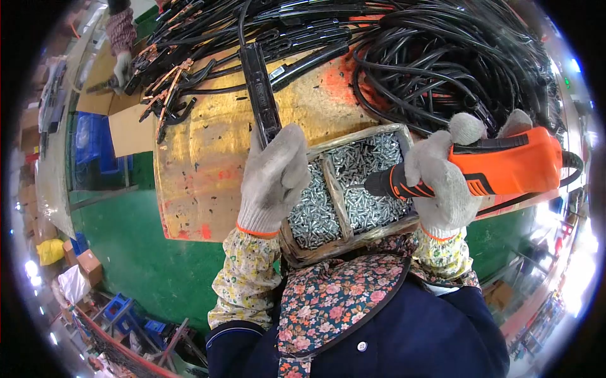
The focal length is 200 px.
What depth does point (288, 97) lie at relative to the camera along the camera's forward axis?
0.994ft

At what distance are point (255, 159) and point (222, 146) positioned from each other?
14.0 cm

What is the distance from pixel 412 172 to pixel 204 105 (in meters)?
0.350

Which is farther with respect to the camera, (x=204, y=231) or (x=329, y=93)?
(x=204, y=231)

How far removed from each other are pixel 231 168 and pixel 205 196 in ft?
0.250

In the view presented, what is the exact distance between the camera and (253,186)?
21.4 centimetres

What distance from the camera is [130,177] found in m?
1.022

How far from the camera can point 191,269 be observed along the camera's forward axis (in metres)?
1.158

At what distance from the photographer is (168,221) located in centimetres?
33.4

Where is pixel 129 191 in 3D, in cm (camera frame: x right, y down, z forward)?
(-127.4, -0.3, 93.8)

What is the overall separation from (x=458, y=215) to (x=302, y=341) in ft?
0.604

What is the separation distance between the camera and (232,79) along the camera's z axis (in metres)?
0.291

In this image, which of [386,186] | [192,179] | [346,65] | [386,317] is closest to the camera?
[386,317]

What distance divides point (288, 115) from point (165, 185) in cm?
28.5

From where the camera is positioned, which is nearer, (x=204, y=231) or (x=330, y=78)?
(x=330, y=78)

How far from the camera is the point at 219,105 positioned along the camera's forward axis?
30.1 cm

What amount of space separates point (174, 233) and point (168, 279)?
128.3cm

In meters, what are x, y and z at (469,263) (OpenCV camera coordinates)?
(0.264, 0.119, 0.222)

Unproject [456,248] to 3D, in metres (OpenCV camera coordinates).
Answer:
(0.195, 0.076, 0.196)

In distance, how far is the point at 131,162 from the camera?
101.0cm

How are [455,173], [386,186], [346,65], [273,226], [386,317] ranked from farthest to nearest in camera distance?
1. [346,65]
2. [273,226]
3. [386,186]
4. [386,317]
5. [455,173]

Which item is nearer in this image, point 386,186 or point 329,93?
point 386,186

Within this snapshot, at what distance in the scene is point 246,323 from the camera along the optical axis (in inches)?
8.86
